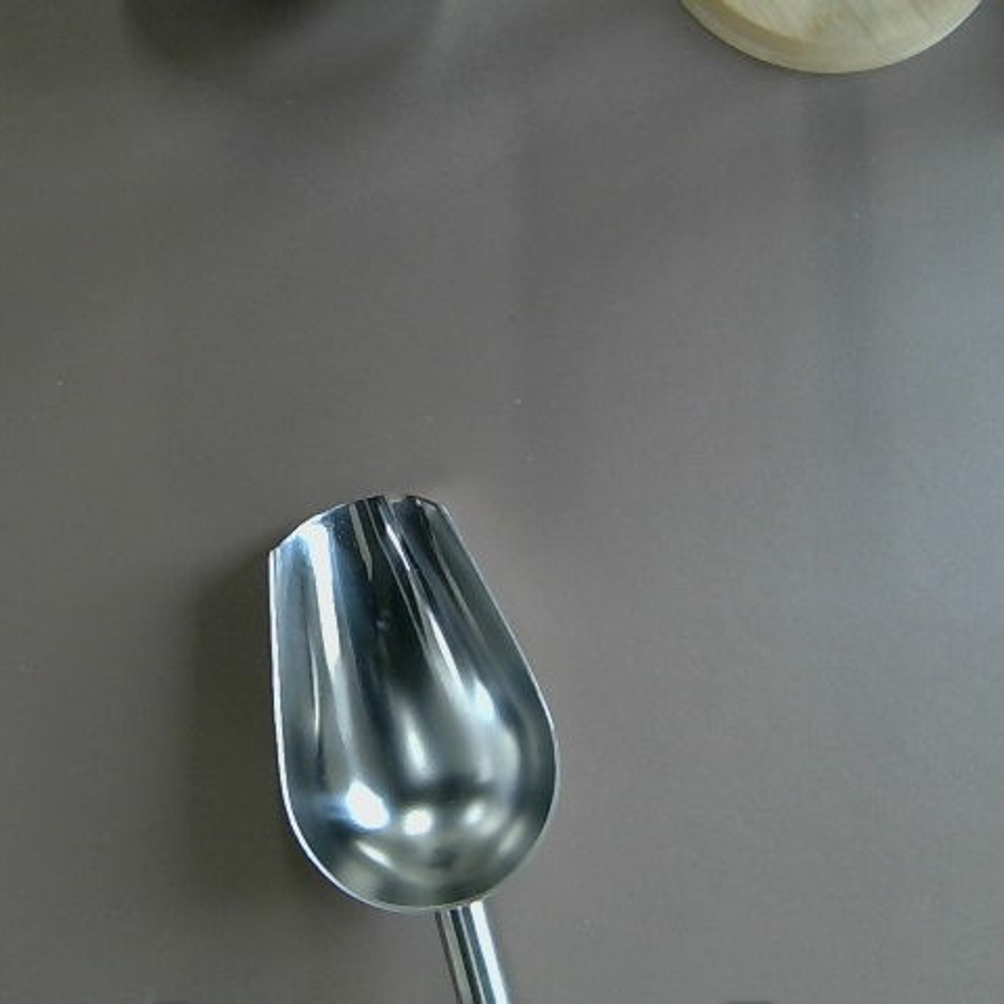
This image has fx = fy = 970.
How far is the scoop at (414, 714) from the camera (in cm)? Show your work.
Real size: about 14.9 cm
Endpoints: (402, 497), (426, 910)
Size in the image = sqrt((426 - 402)^2 + (910 - 497)^2) = 414 px
Distance from the camera = focal length * real size / size in the image = 970 * 14.9 / 414 = 34.9 cm
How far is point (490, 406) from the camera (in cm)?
38.1
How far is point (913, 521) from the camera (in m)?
0.372
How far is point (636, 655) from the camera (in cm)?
37.1
